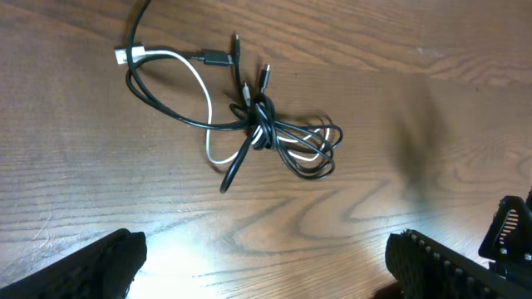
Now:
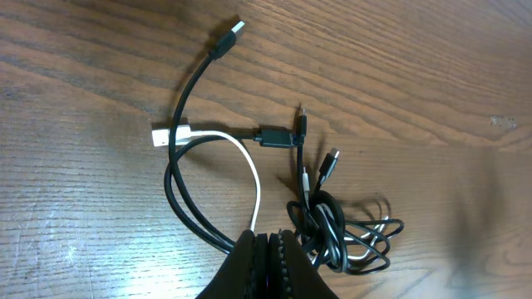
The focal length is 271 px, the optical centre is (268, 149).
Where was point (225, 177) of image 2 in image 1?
[180, 91]
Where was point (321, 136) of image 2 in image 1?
[257, 60]
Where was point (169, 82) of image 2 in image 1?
[123, 15]
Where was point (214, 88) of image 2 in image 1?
[160, 20]
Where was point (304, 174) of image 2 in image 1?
[245, 87]
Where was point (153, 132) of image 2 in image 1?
[115, 52]
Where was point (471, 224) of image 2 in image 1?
[416, 143]
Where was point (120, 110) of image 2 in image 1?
[88, 37]
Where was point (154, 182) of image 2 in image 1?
[121, 91]
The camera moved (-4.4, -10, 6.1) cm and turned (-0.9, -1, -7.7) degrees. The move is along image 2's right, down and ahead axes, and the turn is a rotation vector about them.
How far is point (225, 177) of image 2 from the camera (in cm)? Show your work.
Same point in image 1: (180, 91)
Lens distortion: small
With the camera's turn undone = (180, 91) rotated by (0.9, 1, 7.7) degrees = (194, 76)
Shift in y = 76 - 177 = -101 px
Pixels from centre = 76 - 149 = -73 px
Depth = (focal length × move down - pixels from centre × move ahead) / shift = (271 × (-10) - (-73) × 6.1) / (-101) = (-2710 - (-445.3)) / (-101) = -2264.7 / (-101) = 22.4 cm
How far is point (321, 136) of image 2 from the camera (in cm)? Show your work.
Same point in image 1: (257, 60)
Lens distortion: small
With the camera's turn undone = (257, 60) rotated by (0.9, 1, 7.7) degrees = (274, 55)
Shift in y = 55 - 136 = -81 px
Pixels from centre = 55 - 149 = -94 px
Depth = (focal length × move down - pixels from centre × move ahead) / shift = (271 × (-10) - (-94) × 6.1) / (-81) = (-2710 - (-573.4)) / (-81) = -2136.6 / (-81) = 26.4 cm
